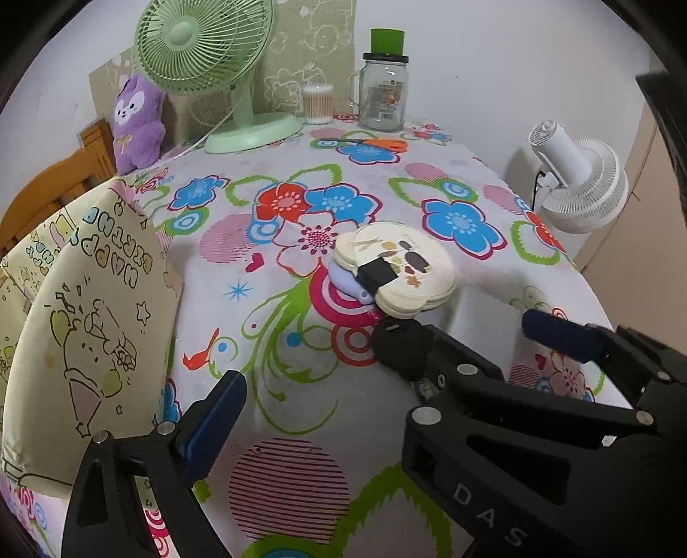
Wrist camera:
Point to the cotton swab tub. Not visible? Then just say "NOT_FOUND".
[318, 103]
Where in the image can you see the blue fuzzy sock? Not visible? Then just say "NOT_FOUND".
NOT_FOUND
